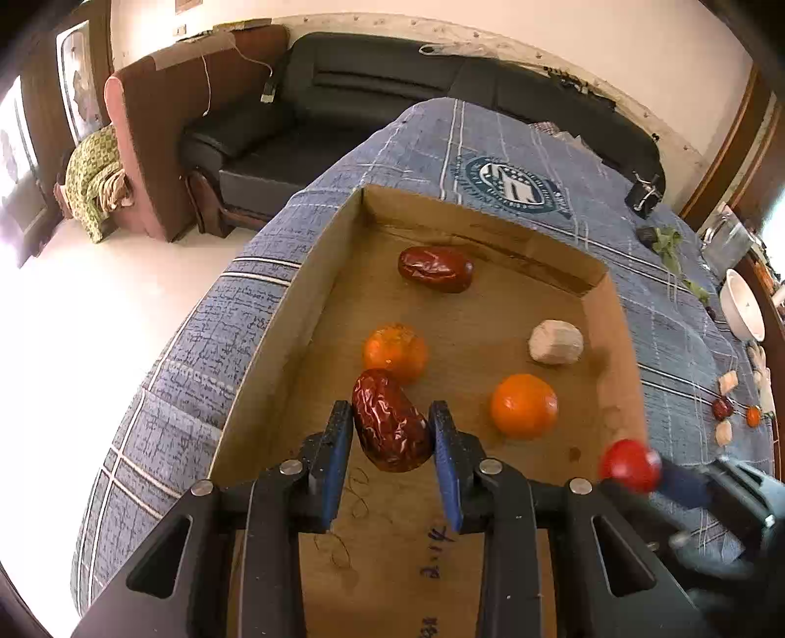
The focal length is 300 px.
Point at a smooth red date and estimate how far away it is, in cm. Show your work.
Pixel: (436, 269)
Opposite edges: (398, 269), (473, 269)
Apparent size = 473 - 398 = 75 px
True size ~ 4.6 cm
Depth = focal length * true size / apparent size = 300 * 4.6 / 75 = 18.4 cm
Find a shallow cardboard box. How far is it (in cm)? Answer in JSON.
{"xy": [609, 343], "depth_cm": 17.3}
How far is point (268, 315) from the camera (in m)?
0.161
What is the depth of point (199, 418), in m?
0.123
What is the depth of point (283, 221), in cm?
21.0
